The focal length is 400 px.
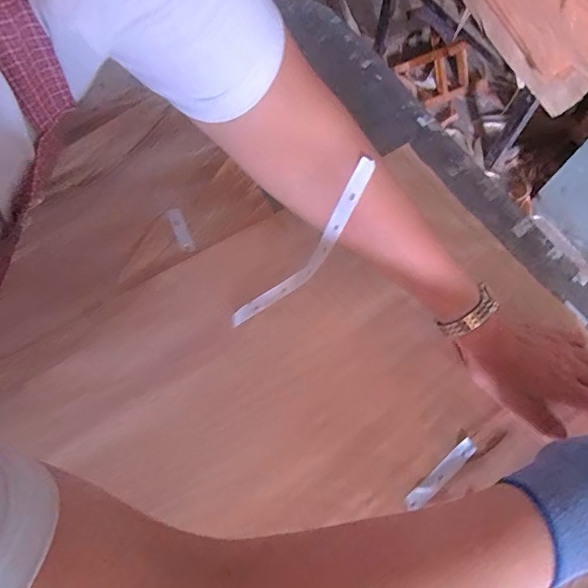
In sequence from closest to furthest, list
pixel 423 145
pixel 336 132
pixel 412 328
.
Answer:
pixel 336 132, pixel 412 328, pixel 423 145

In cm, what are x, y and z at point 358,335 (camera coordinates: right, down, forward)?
(6.5, 4.2, 40.2)

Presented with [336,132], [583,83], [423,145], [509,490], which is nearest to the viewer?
[509,490]

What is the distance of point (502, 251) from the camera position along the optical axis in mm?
458

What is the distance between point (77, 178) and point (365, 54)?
420mm

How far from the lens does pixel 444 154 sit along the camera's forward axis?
51.7 cm

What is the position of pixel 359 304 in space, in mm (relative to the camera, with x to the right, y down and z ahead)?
(67, 10, 409)

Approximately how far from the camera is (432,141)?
1.716ft

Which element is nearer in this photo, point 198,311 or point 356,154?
point 356,154

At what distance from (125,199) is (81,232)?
0.061 meters

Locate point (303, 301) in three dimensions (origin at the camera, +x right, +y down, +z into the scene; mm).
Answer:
(9, 8, 406)

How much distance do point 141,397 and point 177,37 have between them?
0.950ft

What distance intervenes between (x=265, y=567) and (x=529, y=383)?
0.290 meters

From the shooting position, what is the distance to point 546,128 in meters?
1.570

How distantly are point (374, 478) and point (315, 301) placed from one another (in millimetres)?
171

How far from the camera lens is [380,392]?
38.3 cm

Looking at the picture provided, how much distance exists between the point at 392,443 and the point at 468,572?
0.496ft

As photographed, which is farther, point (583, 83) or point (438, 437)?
point (583, 83)

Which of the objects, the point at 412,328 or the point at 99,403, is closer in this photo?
the point at 99,403

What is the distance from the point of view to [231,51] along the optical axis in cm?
23.2

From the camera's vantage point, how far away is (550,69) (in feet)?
3.416

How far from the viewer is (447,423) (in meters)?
0.367

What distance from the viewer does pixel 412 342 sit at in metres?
0.397
